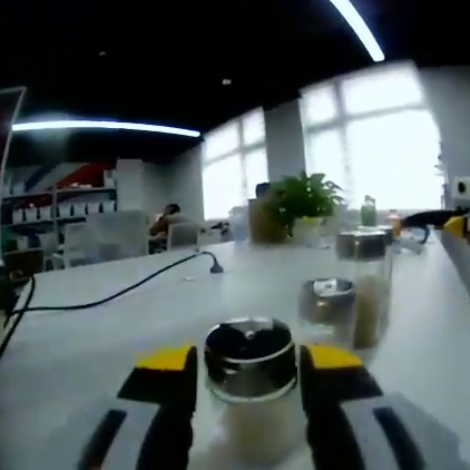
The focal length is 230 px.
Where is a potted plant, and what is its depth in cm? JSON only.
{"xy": [304, 199], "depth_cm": 108.0}
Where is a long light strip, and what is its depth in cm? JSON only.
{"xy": [104, 124], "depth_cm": 258.9}
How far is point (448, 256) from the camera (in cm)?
56.1
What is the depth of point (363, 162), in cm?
234.7
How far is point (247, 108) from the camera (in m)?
3.49
